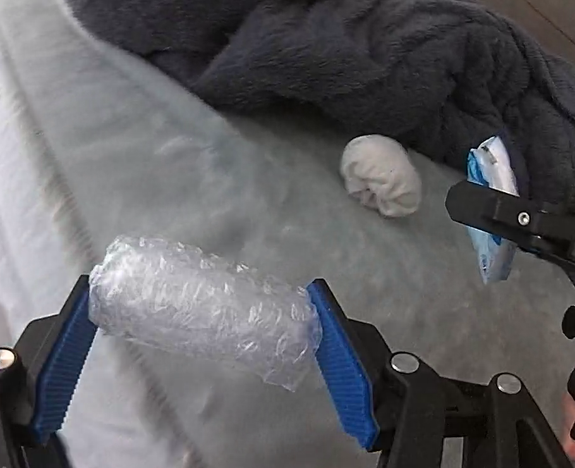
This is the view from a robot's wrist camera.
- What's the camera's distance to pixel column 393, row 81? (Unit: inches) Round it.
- 12in
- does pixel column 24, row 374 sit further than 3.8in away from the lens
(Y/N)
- N
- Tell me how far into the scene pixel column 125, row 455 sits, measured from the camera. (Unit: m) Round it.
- 0.15m
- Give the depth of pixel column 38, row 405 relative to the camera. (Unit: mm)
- 59mm
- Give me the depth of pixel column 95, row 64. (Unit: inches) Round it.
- 10in
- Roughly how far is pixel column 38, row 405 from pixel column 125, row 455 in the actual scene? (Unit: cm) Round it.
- 11cm
